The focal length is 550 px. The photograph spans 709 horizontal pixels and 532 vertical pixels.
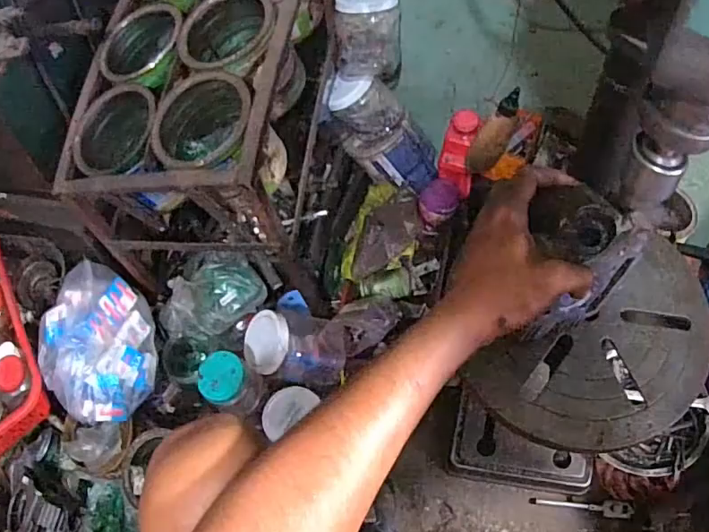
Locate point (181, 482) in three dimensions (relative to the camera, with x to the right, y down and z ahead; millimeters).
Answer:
(-119, 130, 327)

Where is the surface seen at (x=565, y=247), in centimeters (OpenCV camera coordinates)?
(16.1, -1.7, 40.5)

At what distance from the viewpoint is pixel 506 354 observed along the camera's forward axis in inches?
19.25

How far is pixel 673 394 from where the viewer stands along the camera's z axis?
17.83 inches

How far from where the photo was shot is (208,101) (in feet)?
2.288

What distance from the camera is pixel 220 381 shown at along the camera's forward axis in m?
0.712

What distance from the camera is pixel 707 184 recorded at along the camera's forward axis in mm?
849

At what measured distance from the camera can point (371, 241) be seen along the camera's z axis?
2.931 feet

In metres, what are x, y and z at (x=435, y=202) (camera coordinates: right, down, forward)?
(0.132, -0.108, 0.921)

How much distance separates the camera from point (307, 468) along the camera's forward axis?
11.77 inches

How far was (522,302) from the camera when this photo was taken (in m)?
0.377

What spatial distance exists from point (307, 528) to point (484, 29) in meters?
0.757

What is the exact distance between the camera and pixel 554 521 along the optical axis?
74.8cm
